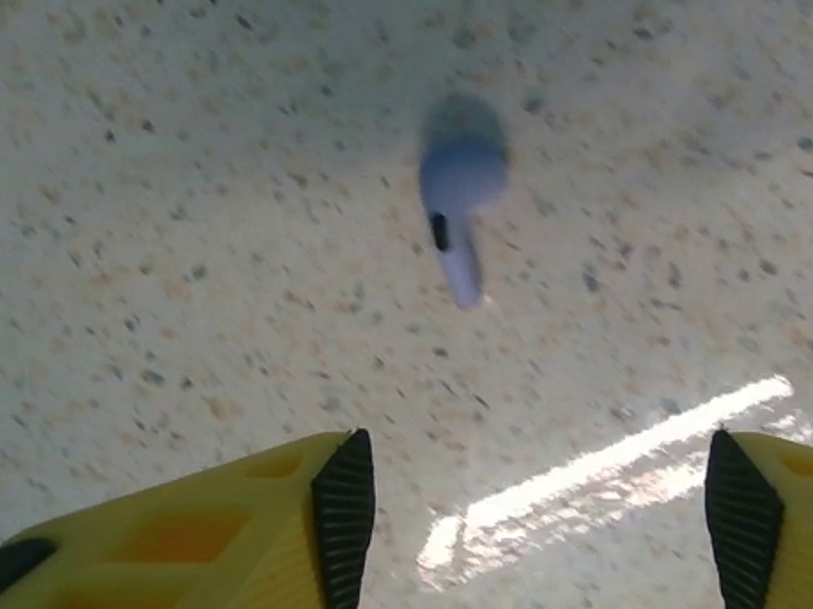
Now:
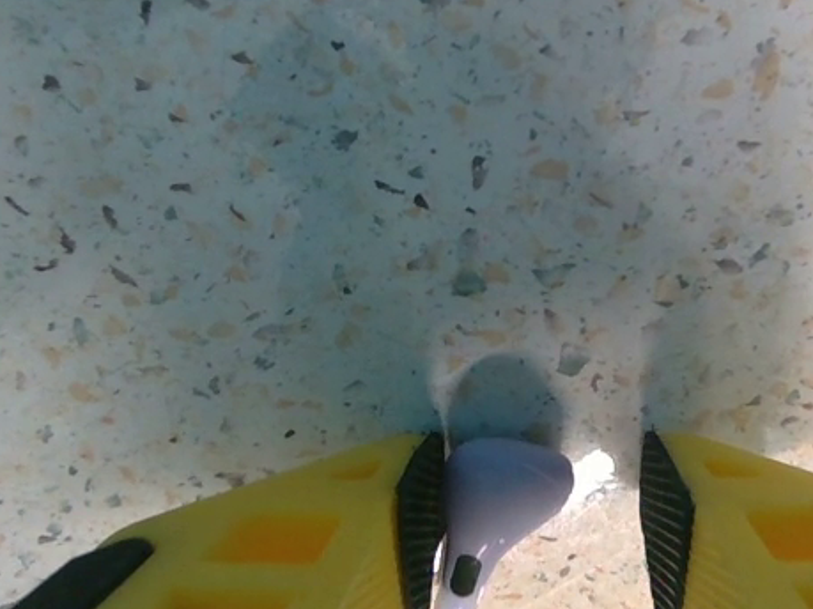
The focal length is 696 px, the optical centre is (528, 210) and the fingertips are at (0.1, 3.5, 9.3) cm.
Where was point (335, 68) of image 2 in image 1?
out of view
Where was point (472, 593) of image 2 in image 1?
[453, 249]
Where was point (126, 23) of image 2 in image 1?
out of view
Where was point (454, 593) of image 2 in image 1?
[439, 250]
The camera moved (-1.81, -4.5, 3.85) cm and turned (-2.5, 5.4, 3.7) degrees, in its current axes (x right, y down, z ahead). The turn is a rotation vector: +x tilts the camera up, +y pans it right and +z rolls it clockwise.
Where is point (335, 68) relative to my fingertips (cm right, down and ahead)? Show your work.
Match in image 1: out of view, so can't triangulate
Depth by eye ≈ 7.8 cm
Right of the camera = (x − centre x) × depth / focal length = (335 − 528) × 7.8 / 696 = -2.2 cm
Down from the camera = (y − centre y) × depth / focal length = (68 − 210) × 7.8 / 696 = -1.6 cm
Offset = (right, down, depth) − fingertips = (-2.2, -1.6, 7.8) − (0.1, 3.5, 9.3) = (-2.3, -5.1, -1.5) cm
Would the fingertips close on that exact spot? no
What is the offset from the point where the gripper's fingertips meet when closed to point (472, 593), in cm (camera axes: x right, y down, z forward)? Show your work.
Match in image 1: (453, 249)
Lens distortion: small
With the camera's turn undone = (453, 249) rotated by (2.5, -5.4, -3.7) degrees = (388, 226)
Shift in y = 226 − 593 = -367 px
Pixels from centre = 226 − 210 = 16 px
Depth = (focal length × move down − pixels from centre × move ahead) / shift = (696 × (-4.5) − 16 × 3.85) / (-367) = (-3132 − 61.6) / (-367) = -3193.6 / (-367) = 8.7 cm
Right of the camera = (x − centre x) × depth / focal length = (472 − 528) × 8.7 / 696 = -0.7 cm
Down from the camera = (y − centre y) × depth / focal length = (593 − 210) × 8.7 / 696 = 4.8 cm
Offset = (right, down, depth) − fingertips = (-0.7, 4.8, 8.7) − (0.1, 3.5, 9.3) = (-0.8, 1.3, -0.6) cm
Would the fingertips close on that exact spot? yes
